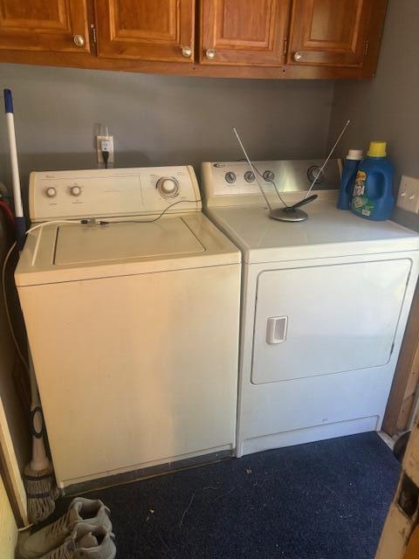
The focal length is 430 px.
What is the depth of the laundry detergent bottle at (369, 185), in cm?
170.7
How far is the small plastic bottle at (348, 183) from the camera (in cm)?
183.1
